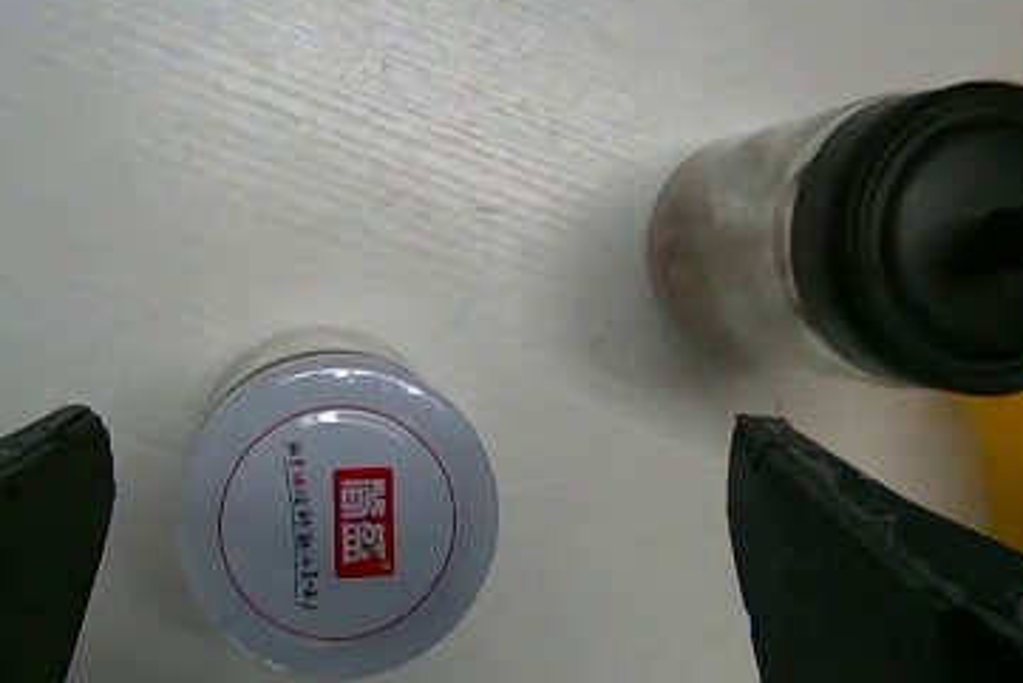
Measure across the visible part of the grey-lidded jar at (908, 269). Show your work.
True size ≈ 5.6 cm
Edges: (892, 380), (935, 91)
Size in the image = √((935 - 892)² + (380 - 91)²) = 292 px
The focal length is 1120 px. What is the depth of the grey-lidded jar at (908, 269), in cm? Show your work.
Distance = focal length × true size / size in the image = 1120 × 5.6 / 292 = 21.5 cm
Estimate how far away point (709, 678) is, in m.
0.322
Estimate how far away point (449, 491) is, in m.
0.210
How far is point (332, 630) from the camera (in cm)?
20.7
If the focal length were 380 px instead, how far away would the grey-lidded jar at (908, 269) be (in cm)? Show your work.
Distance = focal length × true size / size in the image = 380 × 5.6 / 292 = 7.3 cm
